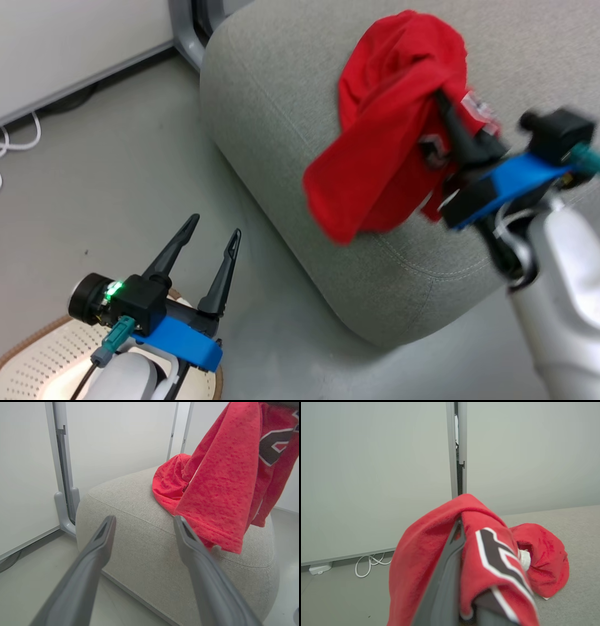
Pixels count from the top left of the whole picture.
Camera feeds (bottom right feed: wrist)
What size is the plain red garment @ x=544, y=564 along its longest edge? 0.128 m.
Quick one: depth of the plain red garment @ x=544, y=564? 0.253 m.
